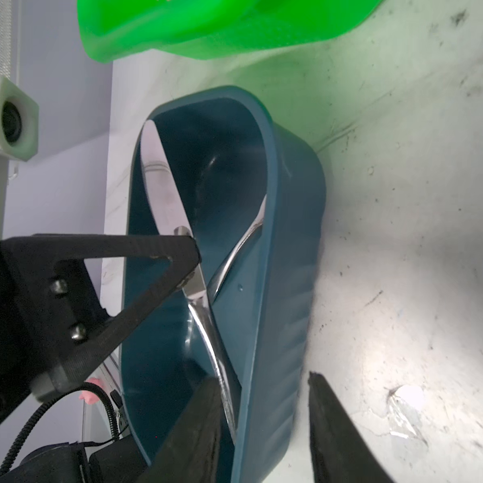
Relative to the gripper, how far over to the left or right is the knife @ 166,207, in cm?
left by 5.6
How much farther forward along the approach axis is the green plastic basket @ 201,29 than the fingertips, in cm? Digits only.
6.8
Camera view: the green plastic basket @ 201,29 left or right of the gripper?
left
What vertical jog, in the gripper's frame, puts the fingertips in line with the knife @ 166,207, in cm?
up by 2.6
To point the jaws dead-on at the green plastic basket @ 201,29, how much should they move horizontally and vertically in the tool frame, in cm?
left by 2.1, up by 10.7
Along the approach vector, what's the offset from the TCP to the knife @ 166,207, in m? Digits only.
0.096
